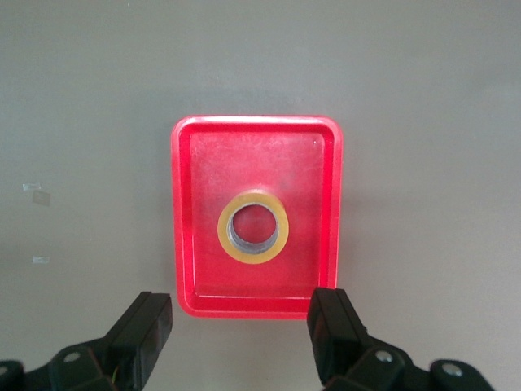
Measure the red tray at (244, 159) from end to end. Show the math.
Actual span ≈ 33.3 cm
Edges: (254, 319), (257, 116)
Span in the image = √((257 − 254)² + (319 − 116)²) = 203 px
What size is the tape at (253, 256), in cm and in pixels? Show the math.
Actual span ≈ 11.6 cm
Edges: (253, 190), (253, 264)
Span in the image = 264 − 190 = 74 px
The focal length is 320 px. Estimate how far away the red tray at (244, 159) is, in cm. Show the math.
Depth = focal length × actual span / span in the image = 320 × 33.3 / 203 = 52.5 cm
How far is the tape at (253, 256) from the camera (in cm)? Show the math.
Depth = focal length × actual span / span in the image = 320 × 11.6 / 74 = 50.2 cm
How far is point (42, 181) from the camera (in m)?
0.534
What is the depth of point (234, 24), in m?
0.484
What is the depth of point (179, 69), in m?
0.498
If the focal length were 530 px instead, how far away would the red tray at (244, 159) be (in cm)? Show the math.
Depth = focal length × actual span / span in the image = 530 × 33.3 / 203 = 86.9 cm
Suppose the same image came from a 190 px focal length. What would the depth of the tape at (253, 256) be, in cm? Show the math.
Depth = focal length × actual span / span in the image = 190 × 11.6 / 74 = 29.8 cm
